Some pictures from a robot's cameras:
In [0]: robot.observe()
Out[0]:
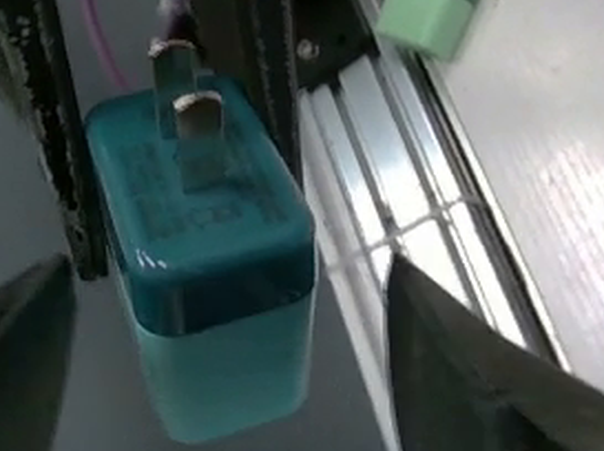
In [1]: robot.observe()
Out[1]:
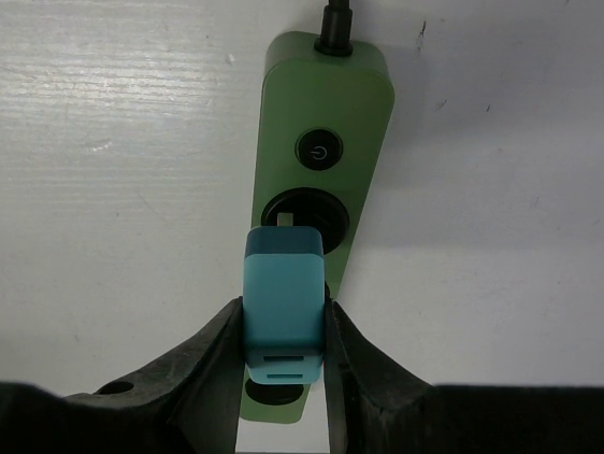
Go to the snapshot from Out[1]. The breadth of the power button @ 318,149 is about 1.7 cm.
